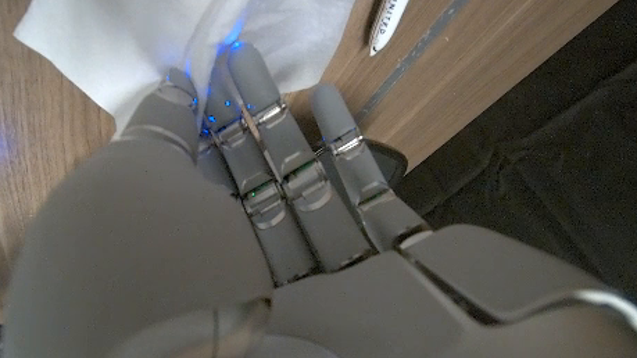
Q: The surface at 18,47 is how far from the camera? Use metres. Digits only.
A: 0.156
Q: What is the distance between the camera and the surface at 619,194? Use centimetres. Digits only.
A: 43.9
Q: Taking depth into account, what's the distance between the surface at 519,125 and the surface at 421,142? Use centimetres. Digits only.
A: 12.6
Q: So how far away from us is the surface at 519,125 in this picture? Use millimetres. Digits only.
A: 509
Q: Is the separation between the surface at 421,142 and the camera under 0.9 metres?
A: yes
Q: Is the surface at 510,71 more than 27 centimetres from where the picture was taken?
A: yes
